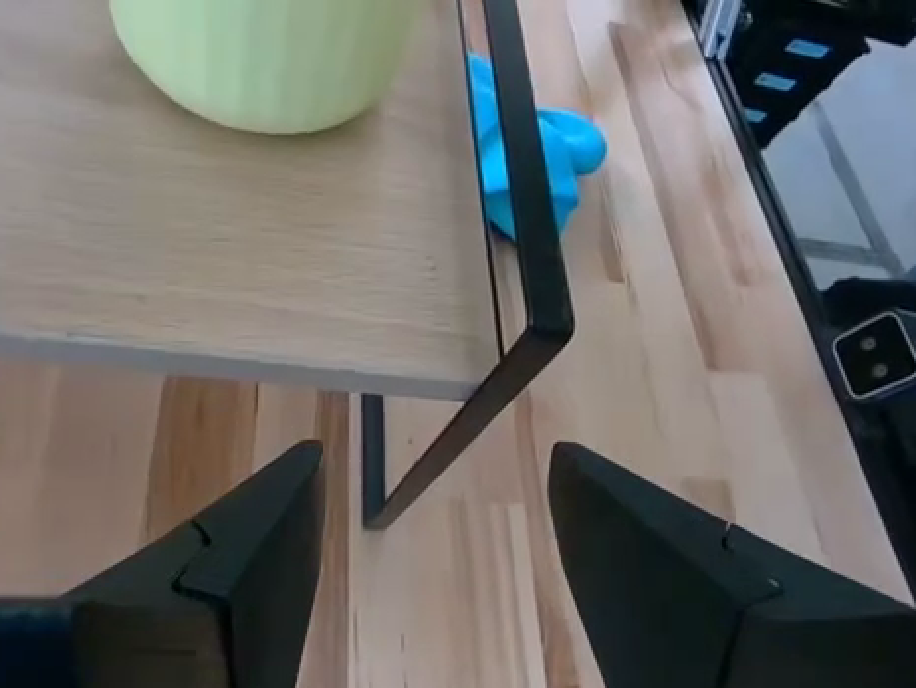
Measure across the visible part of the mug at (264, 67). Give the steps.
True size ~ 7.0 cm
Edges: (137, 67), (397, 67)
Size in pixels = 397 - 137 = 260 px
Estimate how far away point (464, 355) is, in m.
0.170
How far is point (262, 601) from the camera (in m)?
0.069
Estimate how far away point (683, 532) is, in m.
0.073
